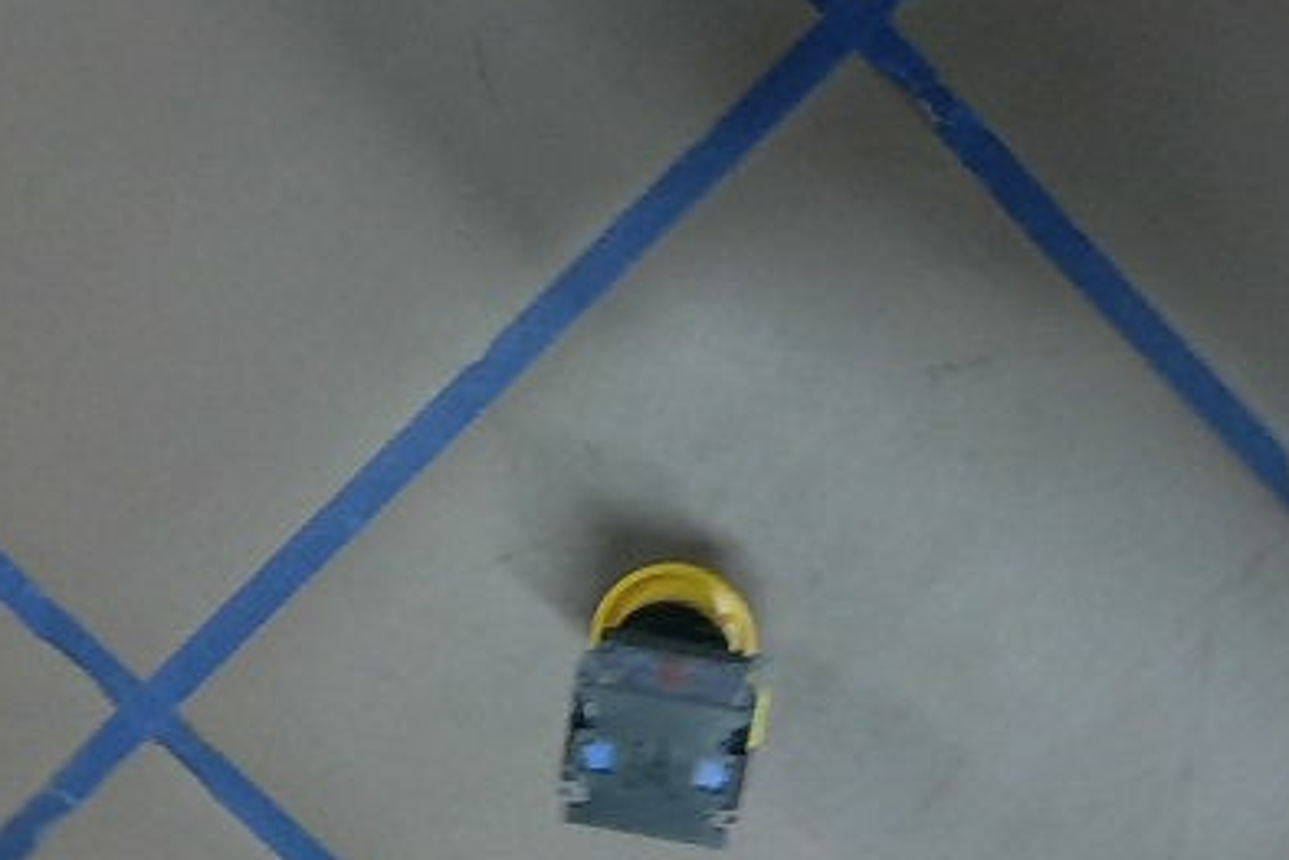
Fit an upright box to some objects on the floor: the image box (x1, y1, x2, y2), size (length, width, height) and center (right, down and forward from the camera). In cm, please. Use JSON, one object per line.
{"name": "yellow and black object", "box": [561, 561, 767, 847], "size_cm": [3.7, 3.4, 7.7], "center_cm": [0.6, 5.6, 33.8]}

